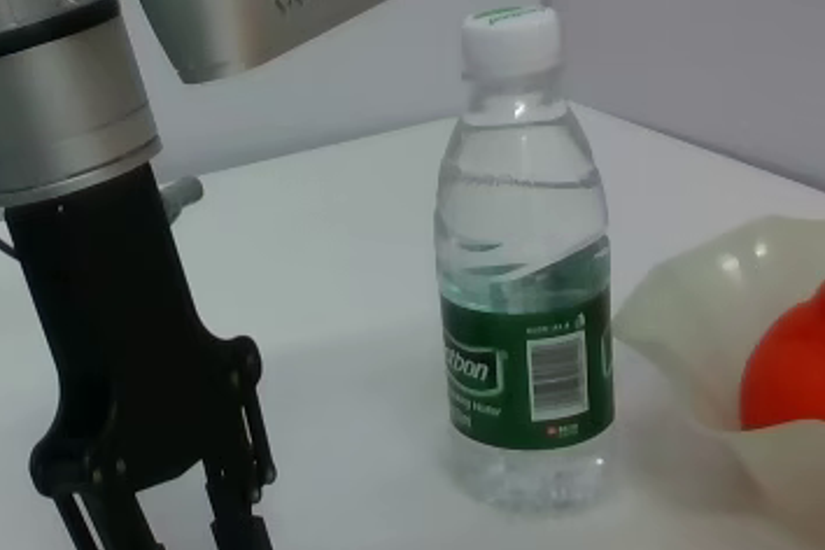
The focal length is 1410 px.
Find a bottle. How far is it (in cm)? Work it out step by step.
Location: (523, 217)
Endpoints: (516, 8), (529, 511)
Span in pixels = √((529 - 516)² + (511 - 8)²) = 503 px
Physical span ≈ 17.8 cm
Distance = focal length · physical span / span in pixels = 1410 · 17.8 / 503 = 49.9 cm
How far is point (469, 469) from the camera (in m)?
0.52
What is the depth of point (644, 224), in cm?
75.6
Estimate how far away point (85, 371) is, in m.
0.41
